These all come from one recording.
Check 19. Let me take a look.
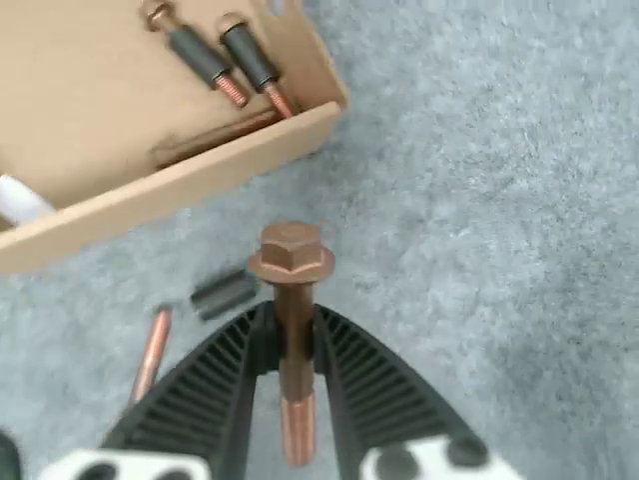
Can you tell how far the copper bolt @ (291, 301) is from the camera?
12.0 centimeters

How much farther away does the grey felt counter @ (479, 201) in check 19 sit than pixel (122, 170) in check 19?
3.3 centimeters

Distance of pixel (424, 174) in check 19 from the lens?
23.8 centimeters

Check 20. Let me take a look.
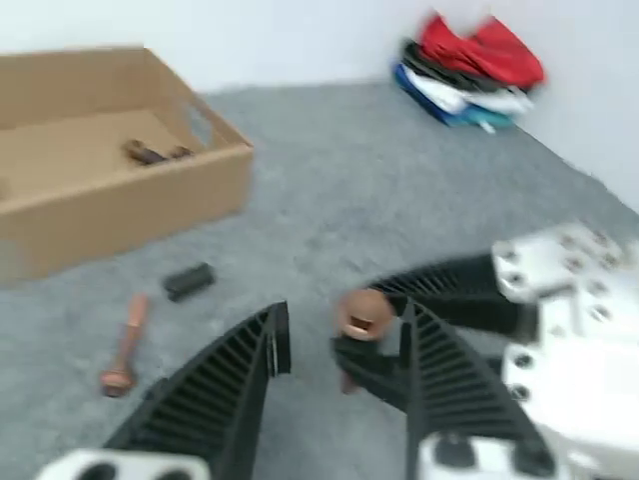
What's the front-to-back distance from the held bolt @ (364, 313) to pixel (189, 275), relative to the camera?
11.1 centimeters

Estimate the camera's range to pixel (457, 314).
17.8 centimeters

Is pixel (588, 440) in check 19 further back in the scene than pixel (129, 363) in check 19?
yes

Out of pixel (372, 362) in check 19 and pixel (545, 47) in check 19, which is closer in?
pixel (372, 362) in check 19

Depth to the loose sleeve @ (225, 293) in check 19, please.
23.0 centimeters

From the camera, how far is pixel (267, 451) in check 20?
24.7 centimeters

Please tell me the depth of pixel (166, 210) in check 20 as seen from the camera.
28.9 centimeters

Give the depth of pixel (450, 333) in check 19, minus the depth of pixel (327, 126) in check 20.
-17.3 centimeters

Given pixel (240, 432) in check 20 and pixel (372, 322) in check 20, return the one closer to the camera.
pixel (240, 432) in check 20

